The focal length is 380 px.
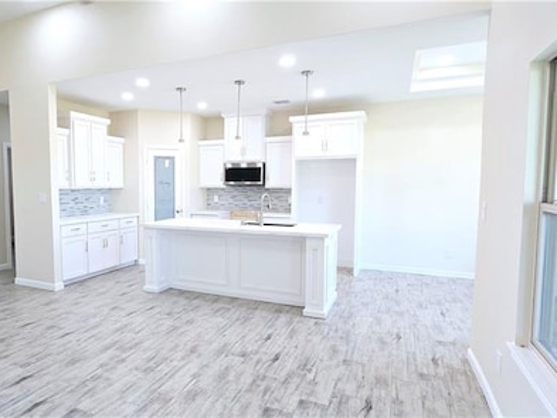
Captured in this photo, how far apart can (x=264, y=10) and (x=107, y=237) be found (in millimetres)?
3795

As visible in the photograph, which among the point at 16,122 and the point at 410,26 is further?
the point at 16,122

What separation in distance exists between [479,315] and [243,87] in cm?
359

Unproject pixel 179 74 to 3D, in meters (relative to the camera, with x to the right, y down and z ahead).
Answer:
(-1.15, -1.54, 4.26)

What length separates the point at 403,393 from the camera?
8.62 feet

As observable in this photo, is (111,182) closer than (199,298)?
No

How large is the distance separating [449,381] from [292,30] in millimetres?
3005

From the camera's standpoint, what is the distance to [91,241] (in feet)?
16.7

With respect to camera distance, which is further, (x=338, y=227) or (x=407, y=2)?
(x=338, y=227)

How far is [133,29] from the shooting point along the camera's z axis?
154 inches

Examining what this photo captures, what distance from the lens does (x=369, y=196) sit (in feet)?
20.5

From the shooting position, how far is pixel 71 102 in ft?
18.4

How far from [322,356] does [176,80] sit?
3.43 metres

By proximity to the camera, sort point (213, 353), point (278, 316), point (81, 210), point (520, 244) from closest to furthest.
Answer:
point (520, 244) → point (213, 353) → point (278, 316) → point (81, 210)

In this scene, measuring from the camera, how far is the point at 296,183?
6.34 metres

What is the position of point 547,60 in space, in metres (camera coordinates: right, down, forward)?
(1.18, -0.67, 1.93)

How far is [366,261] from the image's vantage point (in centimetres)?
633

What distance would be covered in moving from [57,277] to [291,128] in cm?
430

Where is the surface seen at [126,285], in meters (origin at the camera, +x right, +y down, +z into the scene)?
(-2.02, 1.02, 4.83)

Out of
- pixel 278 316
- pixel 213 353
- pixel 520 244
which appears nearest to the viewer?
pixel 520 244

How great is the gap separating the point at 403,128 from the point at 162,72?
3.63 m

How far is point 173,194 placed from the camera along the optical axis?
21.7 feet

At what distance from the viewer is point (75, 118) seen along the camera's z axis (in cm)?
515
